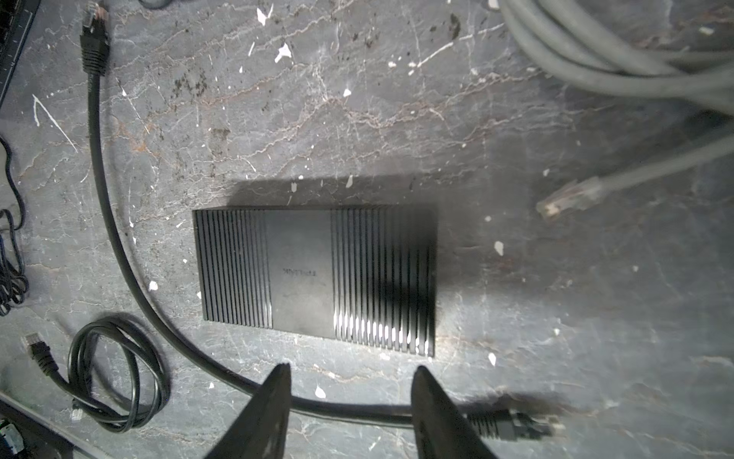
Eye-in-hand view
depth of the switch at (313, 274)
Use centimetres. No need to be exact. 13
How far apart are the point at (203, 427) and the switch at (313, 274) in real space, point to point? Use centimetres. No need to be exact. 19
I'd like the distance from the camera to the point at (365, 218). Use centimetres. No need to be exact. 12
